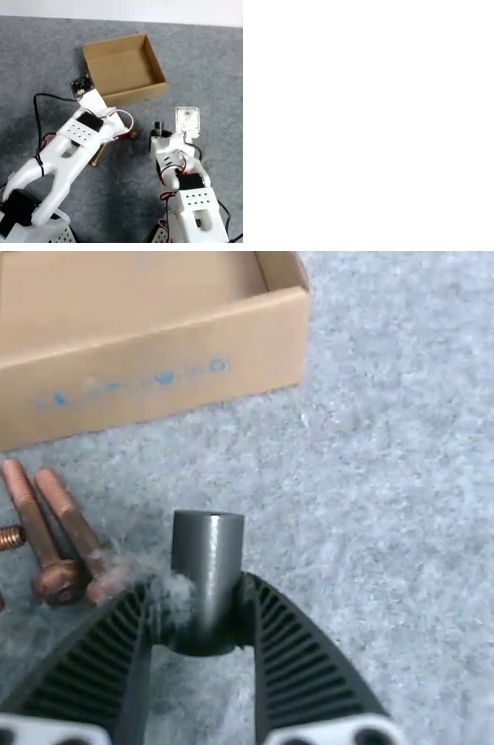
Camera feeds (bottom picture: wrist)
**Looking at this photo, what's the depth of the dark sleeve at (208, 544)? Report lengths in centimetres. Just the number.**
11.9

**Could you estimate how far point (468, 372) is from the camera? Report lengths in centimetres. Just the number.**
21.6

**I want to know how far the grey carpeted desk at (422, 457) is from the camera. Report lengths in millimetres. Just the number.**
198

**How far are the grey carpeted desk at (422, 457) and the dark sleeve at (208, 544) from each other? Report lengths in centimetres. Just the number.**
11.8

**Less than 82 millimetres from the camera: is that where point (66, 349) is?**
nope

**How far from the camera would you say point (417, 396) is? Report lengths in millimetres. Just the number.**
212

